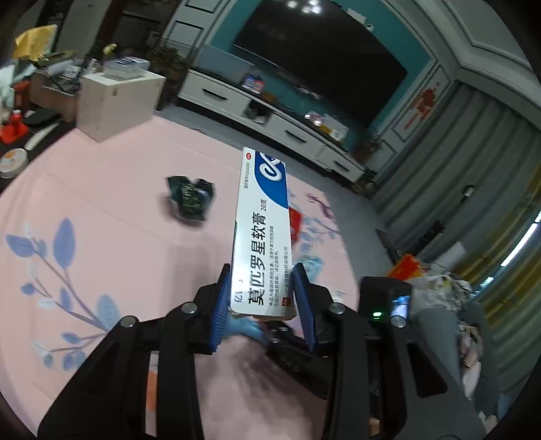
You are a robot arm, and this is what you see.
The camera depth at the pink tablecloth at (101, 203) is 8.9 inches.
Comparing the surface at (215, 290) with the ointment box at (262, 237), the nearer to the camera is the surface at (215, 290).
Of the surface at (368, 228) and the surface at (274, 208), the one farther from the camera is the surface at (368, 228).
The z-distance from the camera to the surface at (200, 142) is 18.4 inches.
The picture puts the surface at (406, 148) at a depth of 84.3 inches.
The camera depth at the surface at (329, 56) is 58.0 inches.
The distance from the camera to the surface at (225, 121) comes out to 67.6 inches.
